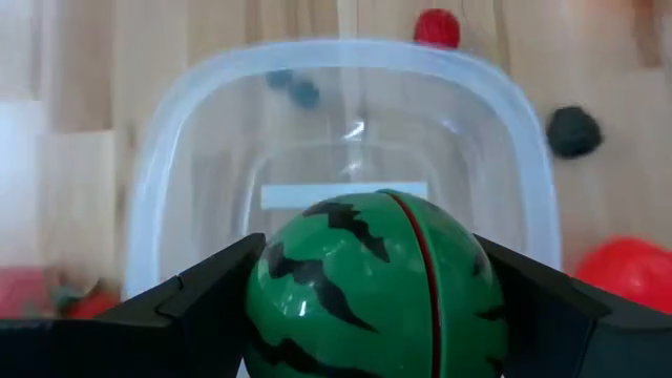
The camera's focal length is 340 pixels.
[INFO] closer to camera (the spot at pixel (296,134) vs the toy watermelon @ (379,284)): The toy watermelon @ (379,284).
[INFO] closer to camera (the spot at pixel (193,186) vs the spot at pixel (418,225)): The spot at pixel (418,225).
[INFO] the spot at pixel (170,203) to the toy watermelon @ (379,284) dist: 156 millimetres.
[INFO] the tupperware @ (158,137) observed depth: 188 millimetres.
